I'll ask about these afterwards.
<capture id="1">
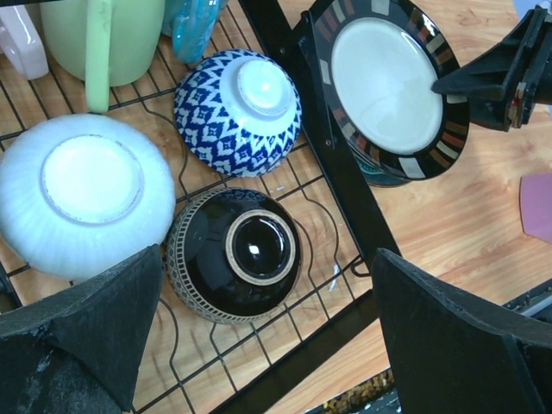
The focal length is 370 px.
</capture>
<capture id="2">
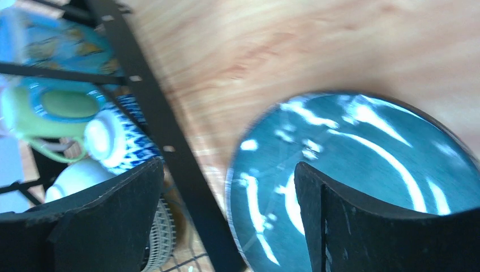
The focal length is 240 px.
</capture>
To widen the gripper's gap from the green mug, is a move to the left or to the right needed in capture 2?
right
